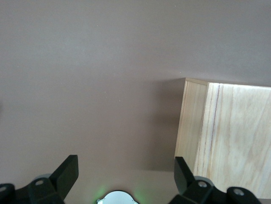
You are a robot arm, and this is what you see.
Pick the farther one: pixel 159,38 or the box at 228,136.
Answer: pixel 159,38
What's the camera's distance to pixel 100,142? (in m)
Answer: 0.684 m
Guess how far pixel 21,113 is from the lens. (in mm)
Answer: 653 mm
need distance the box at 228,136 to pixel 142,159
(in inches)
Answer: 14.6 in
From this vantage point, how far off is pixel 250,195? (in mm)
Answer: 92 mm
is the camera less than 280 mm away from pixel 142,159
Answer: nope
